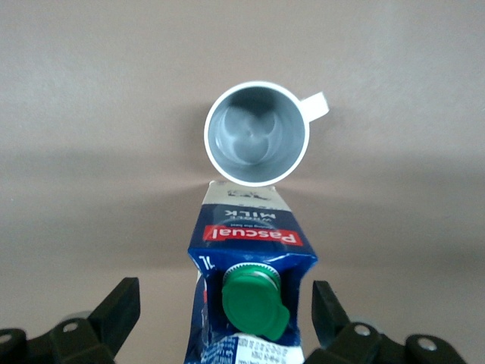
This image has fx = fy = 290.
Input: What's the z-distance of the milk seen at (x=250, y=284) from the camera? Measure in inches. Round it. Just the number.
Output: 6
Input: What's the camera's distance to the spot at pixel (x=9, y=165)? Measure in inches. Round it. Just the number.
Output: 13
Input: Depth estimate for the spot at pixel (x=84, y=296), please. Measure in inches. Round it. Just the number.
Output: 14
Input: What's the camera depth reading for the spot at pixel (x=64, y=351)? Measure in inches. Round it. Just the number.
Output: 4
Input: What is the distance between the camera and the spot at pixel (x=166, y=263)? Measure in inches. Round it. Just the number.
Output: 14
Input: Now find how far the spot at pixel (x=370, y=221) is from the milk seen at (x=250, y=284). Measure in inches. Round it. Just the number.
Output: 10
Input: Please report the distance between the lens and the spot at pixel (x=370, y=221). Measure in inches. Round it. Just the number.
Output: 14
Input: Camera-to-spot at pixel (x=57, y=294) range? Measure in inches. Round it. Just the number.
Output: 14
